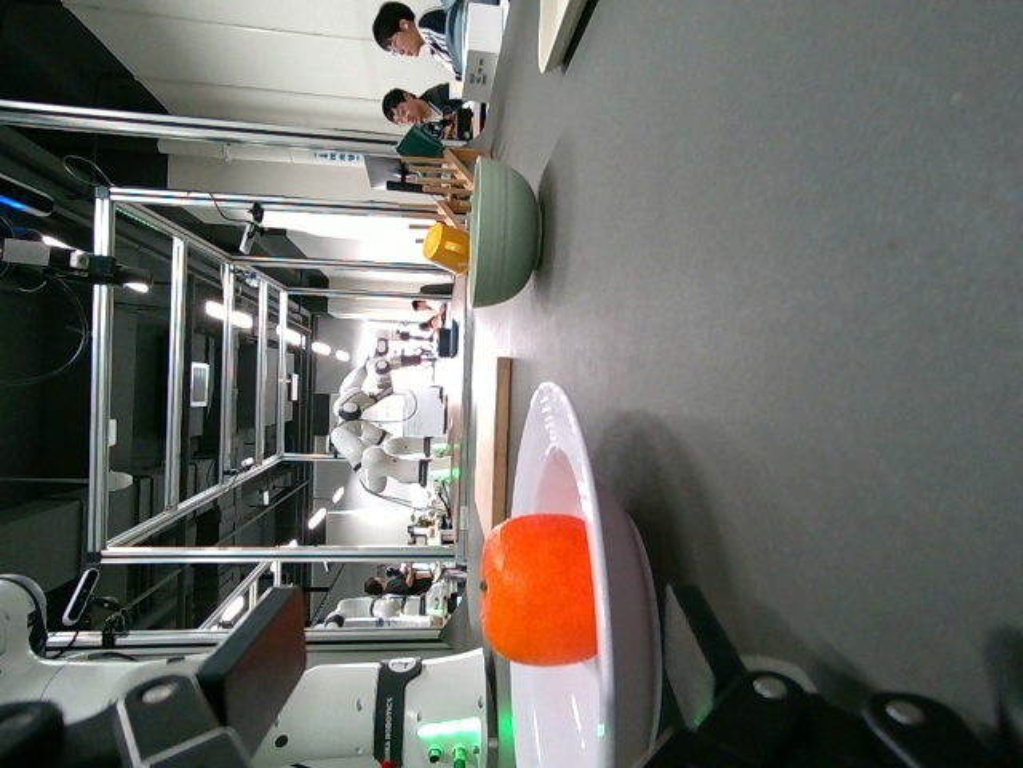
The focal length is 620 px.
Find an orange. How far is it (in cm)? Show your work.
Pixel: (537, 608)
Edge pixels: (533, 516), (541, 664)
Size in the image = √((541 - 533)² + (664 - 516)²) = 148 px
Physical size ≈ 6.3 cm
Distance = focal length · physical size / size in the image = 620 · 6.3 / 148 = 26.4 cm
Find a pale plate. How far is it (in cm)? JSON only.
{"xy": [560, 719], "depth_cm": 30.4}
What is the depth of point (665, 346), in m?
0.23
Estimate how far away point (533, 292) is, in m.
0.57
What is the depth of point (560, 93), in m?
0.47
